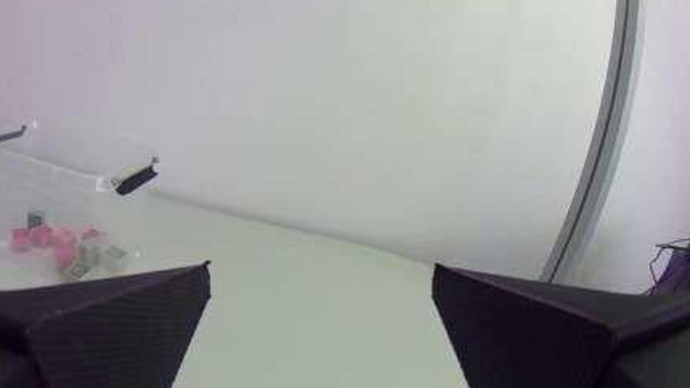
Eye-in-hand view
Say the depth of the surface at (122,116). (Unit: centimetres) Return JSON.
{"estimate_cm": 71.3}
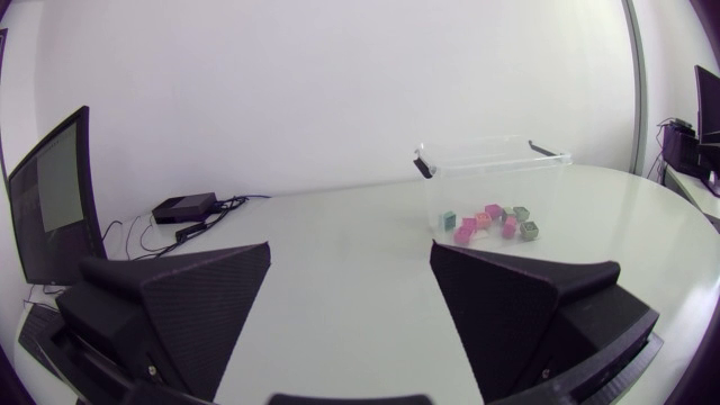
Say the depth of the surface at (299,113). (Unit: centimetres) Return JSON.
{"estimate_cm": 74.8}
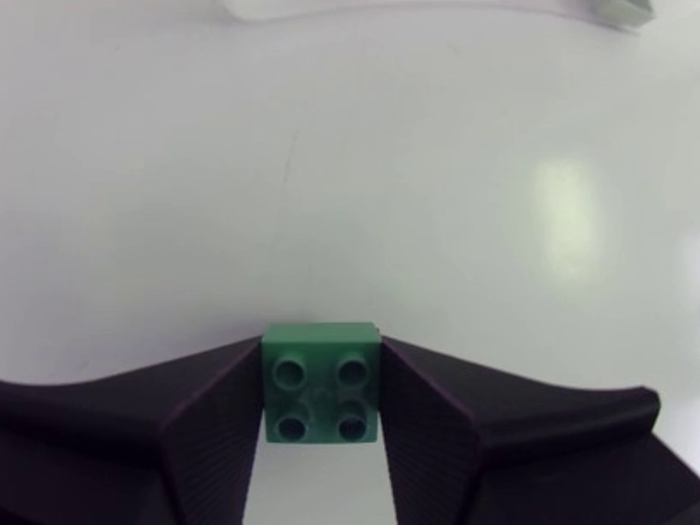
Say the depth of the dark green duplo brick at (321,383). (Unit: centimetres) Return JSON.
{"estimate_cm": 10.0}
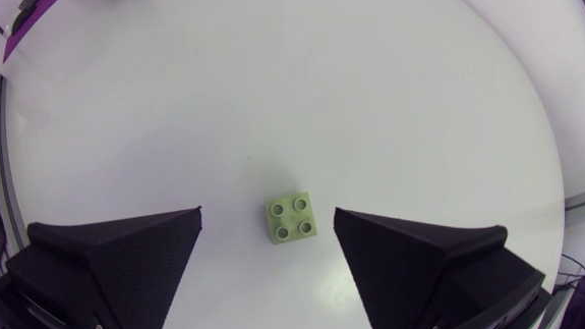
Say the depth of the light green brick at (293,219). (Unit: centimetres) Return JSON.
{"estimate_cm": 15.8}
